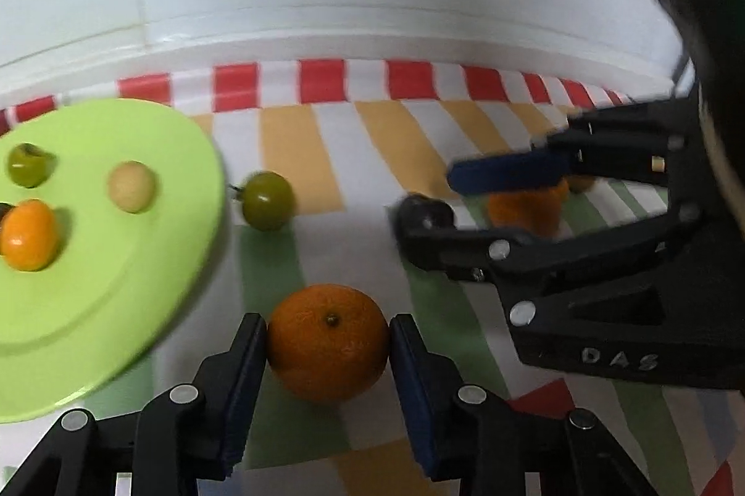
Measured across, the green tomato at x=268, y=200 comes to 1.1 inches.
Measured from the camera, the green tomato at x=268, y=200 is 6.8 inches away.
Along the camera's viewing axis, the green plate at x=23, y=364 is 4.5 inches out.
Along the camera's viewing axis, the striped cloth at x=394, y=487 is 4.4 inches out.
